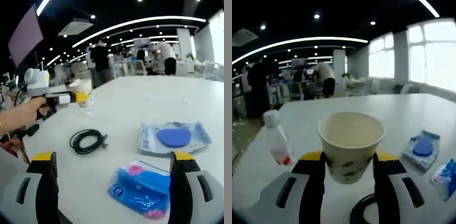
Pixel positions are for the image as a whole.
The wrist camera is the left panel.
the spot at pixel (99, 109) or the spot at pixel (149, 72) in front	the spot at pixel (99, 109)
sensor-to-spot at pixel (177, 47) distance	12.4 ft
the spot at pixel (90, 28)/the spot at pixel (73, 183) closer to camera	the spot at pixel (73, 183)
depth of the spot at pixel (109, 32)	13.0 ft
